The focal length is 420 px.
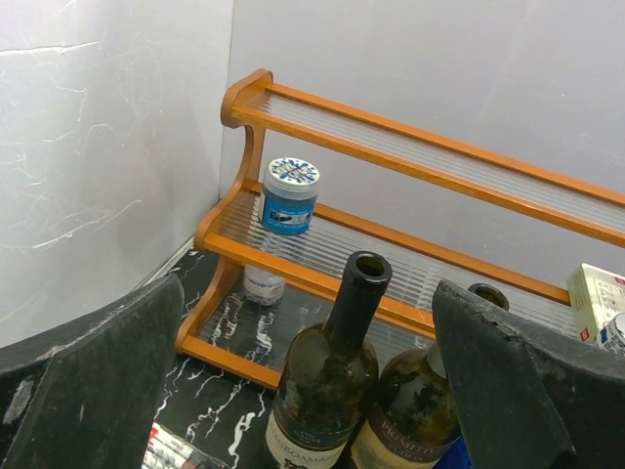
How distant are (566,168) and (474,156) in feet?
0.764

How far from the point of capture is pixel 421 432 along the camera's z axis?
0.995ft

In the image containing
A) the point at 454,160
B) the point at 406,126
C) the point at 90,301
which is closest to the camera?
the point at 454,160

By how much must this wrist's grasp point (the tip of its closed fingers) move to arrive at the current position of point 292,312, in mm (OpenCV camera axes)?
(-25, 91, 453)

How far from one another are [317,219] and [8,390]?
0.472m

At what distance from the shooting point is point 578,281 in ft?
1.609

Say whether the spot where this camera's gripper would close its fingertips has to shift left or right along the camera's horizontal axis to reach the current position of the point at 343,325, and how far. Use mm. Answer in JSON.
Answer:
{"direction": "right", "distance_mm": 24}

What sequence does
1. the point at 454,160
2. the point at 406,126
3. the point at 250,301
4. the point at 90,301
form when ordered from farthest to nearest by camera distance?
the point at 250,301 > the point at 90,301 > the point at 406,126 > the point at 454,160

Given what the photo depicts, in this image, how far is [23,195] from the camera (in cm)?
38.0

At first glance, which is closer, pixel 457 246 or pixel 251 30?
pixel 251 30

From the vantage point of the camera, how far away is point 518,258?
669 millimetres

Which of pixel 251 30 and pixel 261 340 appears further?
pixel 251 30

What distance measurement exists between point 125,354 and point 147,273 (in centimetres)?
56.6

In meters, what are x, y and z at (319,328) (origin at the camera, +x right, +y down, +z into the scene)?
(0.006, 0.070, 0.315)

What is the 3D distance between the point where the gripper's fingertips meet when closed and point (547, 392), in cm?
8.6

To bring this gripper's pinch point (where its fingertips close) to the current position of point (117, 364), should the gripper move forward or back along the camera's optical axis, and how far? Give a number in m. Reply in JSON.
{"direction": "back", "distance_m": 0.048}

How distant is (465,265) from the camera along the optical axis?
0.511 m

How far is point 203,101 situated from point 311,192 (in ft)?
0.863

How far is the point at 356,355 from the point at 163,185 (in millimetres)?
414

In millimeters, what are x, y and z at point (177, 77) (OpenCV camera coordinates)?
(-171, -198, 531)

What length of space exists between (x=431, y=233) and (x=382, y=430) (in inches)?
16.83

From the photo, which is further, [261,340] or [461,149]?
[261,340]

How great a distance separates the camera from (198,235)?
0.444m

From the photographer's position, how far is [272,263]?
0.441 meters

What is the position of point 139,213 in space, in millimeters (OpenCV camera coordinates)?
(-234, -28, 568)

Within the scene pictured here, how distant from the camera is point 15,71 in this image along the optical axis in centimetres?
32.9

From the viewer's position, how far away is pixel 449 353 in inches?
5.18
